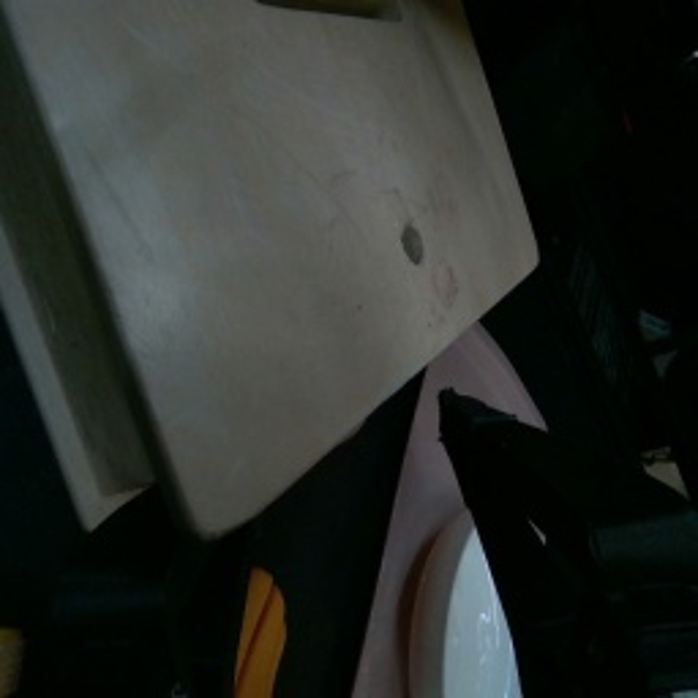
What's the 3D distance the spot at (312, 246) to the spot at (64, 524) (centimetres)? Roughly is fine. 12 centimetres.
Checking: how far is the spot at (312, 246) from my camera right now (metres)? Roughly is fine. 0.09 metres.
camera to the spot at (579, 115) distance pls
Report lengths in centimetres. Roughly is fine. 37 centimetres.
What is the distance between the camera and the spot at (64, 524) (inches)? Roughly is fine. 6 inches.
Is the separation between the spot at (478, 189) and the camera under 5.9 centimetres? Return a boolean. False
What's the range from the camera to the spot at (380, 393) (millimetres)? 101 millimetres.
